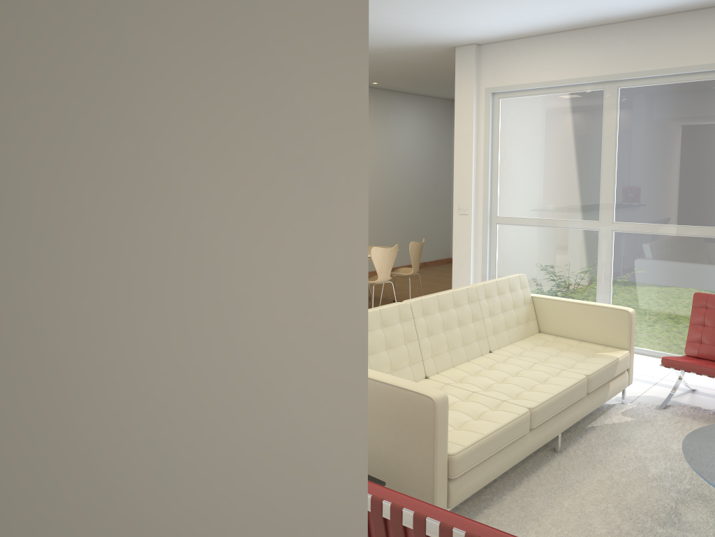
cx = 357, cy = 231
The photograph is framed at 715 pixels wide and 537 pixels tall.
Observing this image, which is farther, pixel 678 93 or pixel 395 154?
pixel 395 154

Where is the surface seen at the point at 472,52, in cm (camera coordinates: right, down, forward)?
(128, -201, 690)

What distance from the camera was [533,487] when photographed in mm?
3447

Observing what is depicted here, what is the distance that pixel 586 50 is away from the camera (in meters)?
6.13

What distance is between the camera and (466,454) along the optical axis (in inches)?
116

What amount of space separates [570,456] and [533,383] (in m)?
0.49

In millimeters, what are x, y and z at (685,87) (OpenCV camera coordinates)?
(2975, -1313, 5610)

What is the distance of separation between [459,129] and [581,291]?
7.35 ft

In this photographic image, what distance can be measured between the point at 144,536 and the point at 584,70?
261 inches

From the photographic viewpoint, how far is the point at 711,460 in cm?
290

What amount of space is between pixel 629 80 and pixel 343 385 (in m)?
6.43

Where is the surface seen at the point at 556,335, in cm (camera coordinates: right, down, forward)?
(160, 83, 499)

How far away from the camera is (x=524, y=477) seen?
354 cm

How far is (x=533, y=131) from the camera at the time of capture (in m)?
6.64

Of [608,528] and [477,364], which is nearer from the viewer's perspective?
[608,528]

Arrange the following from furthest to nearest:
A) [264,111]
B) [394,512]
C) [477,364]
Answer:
[477,364] > [394,512] > [264,111]

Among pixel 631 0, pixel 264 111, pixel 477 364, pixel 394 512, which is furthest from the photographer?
pixel 631 0

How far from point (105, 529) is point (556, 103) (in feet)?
22.2

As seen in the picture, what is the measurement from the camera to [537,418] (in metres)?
3.50

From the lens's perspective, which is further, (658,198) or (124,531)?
(658,198)

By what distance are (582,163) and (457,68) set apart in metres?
1.81

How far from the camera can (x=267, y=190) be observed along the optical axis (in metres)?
0.21

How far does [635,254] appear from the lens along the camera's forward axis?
601cm
